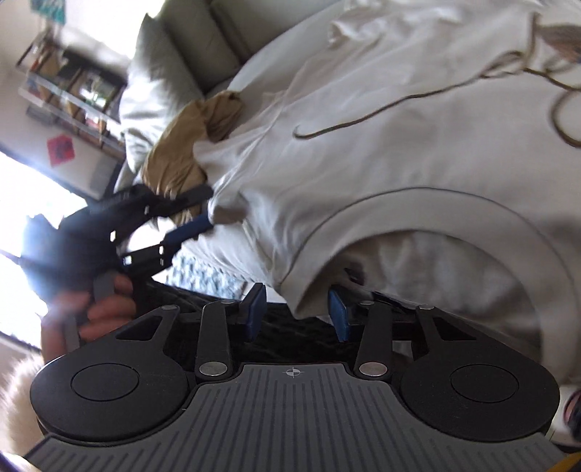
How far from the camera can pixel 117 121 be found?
148.4cm

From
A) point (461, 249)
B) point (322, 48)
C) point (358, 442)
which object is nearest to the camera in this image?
point (358, 442)

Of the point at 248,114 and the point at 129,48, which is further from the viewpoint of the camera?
the point at 129,48

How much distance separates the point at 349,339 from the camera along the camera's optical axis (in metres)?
0.086

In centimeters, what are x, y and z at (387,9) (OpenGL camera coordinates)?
(11.7, 29.2, -25.1)

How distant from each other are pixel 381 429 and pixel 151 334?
0.235ft

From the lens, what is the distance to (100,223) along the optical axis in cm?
13.8

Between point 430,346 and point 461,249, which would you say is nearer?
point 430,346

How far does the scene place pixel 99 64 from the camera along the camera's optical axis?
1244 millimetres

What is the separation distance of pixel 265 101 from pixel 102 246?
316 millimetres

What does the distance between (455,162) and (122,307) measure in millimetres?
220

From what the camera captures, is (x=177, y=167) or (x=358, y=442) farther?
(x=177, y=167)

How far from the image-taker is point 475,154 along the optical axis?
105mm

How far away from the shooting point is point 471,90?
0.121 metres

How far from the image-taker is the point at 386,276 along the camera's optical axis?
122 millimetres

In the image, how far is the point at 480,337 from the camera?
64mm

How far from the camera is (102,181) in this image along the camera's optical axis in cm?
241.4

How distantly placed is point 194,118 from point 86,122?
241.3 cm

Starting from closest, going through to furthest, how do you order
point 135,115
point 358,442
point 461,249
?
point 358,442, point 461,249, point 135,115

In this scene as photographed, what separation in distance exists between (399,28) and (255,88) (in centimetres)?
29.8

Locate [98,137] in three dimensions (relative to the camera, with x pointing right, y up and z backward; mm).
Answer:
(-1909, 903, -1955)

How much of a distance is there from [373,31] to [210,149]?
248 mm

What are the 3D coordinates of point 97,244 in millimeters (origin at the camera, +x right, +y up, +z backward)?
(-131, -8, -141)
